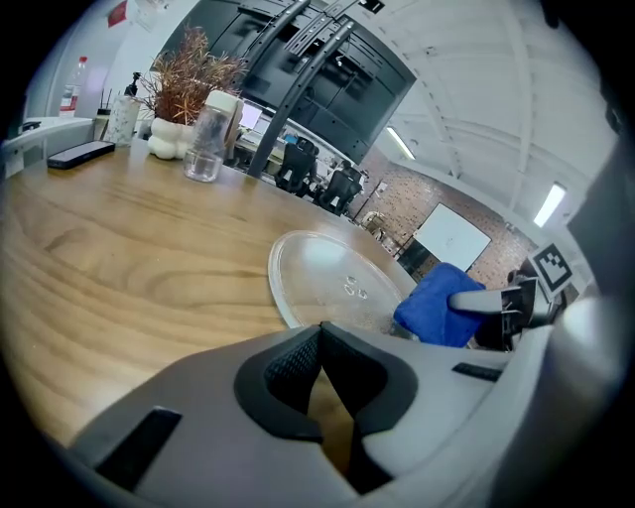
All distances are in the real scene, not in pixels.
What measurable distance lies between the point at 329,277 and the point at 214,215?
17.8 centimetres

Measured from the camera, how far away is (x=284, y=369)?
6.5 centimetres

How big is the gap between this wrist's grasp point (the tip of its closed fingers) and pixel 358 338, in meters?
0.03

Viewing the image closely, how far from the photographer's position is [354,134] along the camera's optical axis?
1.980 feet

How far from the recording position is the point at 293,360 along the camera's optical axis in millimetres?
71

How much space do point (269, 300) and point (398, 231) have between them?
4.24 m

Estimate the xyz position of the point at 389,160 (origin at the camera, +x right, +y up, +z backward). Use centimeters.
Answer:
(223.6, 292.9, -409.7)

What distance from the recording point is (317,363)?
0.307 ft

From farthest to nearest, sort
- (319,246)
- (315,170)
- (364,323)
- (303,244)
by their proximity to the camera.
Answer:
(315,170)
(319,246)
(303,244)
(364,323)

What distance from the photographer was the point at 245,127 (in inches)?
71.27

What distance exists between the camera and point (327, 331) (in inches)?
3.71

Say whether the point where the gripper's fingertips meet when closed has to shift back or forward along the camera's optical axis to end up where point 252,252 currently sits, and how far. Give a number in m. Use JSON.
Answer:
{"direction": "forward", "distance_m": 0.056}

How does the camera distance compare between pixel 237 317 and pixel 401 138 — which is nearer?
pixel 237 317

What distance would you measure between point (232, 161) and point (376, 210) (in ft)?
12.74

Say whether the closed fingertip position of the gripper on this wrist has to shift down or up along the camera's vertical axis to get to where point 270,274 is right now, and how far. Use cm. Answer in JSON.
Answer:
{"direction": "up", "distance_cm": 3.0}

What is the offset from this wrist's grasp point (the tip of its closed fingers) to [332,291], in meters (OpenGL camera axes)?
(0.009, 0.004, -0.073)

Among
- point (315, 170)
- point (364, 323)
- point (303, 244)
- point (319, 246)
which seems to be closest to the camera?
point (364, 323)

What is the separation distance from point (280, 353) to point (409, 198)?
4.61 meters

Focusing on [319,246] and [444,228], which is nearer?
[319,246]

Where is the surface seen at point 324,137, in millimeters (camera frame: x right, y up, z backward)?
(26, 512, -574)

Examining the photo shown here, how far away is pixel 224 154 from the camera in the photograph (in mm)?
222

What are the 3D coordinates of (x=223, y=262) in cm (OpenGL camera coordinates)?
(-9.3, -1.0, -13.1)

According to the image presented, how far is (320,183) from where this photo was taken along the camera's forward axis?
2812 mm

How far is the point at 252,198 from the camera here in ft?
0.92

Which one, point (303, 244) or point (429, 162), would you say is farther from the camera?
point (429, 162)

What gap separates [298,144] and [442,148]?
10.384ft

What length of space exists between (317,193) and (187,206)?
2.58 metres
